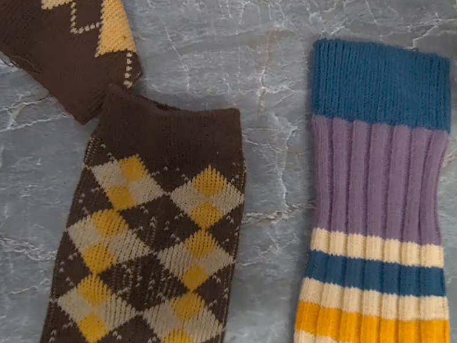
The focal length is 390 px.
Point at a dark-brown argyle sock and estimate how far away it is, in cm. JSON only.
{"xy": [134, 327], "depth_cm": 17.1}
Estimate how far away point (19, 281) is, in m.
0.179
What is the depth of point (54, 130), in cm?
19.4
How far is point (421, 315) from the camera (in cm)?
18.3
